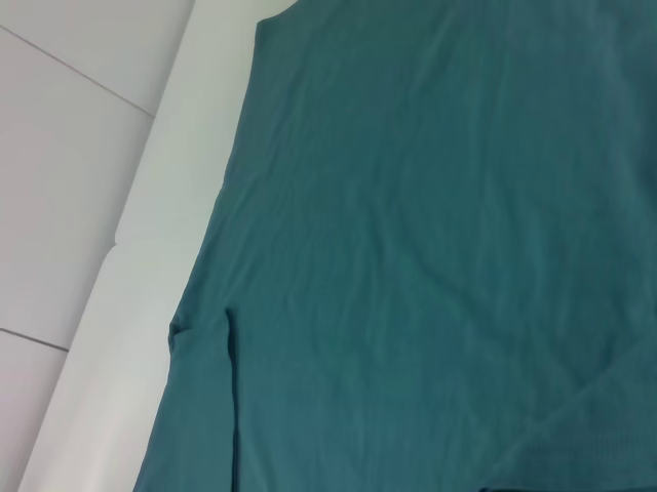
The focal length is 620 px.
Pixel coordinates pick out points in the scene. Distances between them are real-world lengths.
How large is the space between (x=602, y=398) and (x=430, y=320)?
12.4cm

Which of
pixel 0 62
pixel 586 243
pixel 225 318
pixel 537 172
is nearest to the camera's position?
pixel 586 243

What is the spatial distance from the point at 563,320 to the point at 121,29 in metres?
0.874

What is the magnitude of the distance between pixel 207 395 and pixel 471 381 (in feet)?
0.891

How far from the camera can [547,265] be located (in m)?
0.346

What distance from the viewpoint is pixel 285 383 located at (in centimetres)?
47.6

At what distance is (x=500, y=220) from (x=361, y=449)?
0.167 metres

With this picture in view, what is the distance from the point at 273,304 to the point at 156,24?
67.9cm

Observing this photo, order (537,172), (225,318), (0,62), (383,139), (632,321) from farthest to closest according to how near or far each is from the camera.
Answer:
(0,62)
(225,318)
(383,139)
(537,172)
(632,321)

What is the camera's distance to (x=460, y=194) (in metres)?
0.419

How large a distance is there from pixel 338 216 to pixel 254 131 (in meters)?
0.232

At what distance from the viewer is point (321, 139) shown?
22.85 inches

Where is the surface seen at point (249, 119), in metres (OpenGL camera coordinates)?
(-0.098, 0.149, -0.718)

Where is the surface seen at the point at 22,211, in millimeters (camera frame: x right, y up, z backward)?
(-427, 51, -858)

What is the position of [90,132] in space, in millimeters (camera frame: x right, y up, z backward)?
(-362, 172, -930)

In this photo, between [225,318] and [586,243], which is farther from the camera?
[225,318]

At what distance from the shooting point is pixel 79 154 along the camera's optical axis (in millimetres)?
917

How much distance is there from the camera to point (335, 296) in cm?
47.4

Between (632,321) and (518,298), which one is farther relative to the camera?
(518,298)

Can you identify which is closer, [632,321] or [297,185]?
[632,321]

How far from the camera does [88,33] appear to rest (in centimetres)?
93.8

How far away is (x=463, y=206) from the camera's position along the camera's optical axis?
412 millimetres

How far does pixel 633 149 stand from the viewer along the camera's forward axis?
333mm
